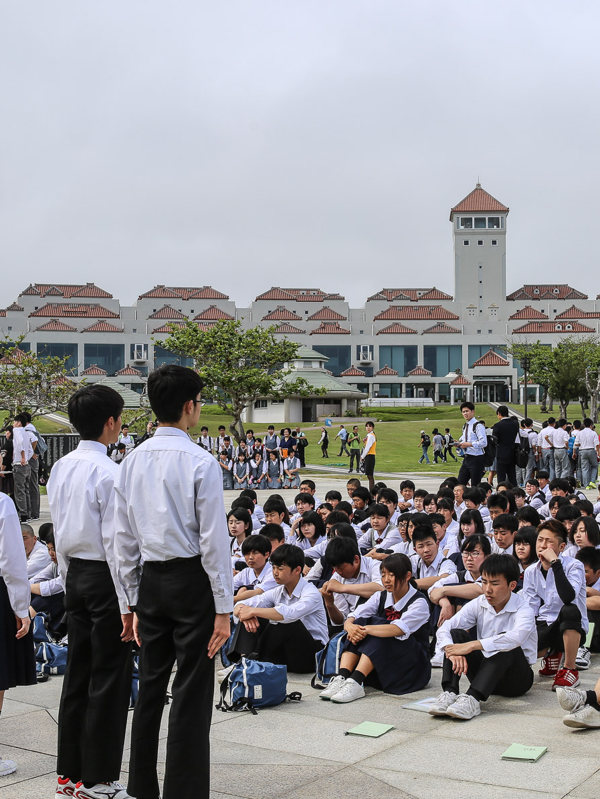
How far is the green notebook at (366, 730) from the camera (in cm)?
555.5
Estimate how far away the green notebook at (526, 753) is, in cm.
502.7
